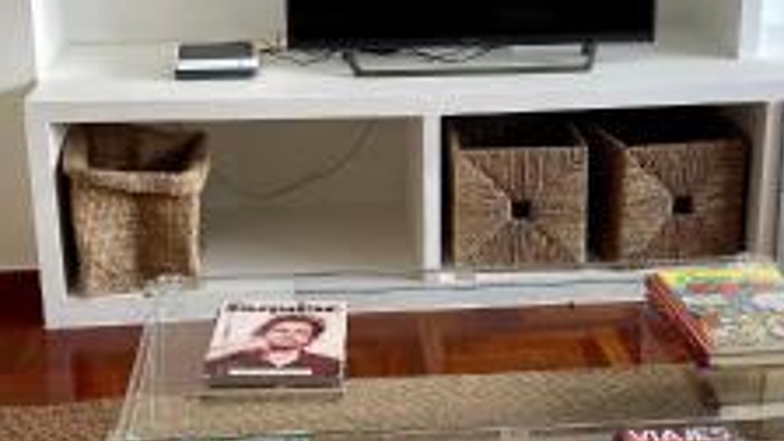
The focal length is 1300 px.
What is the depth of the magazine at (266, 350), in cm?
216.8
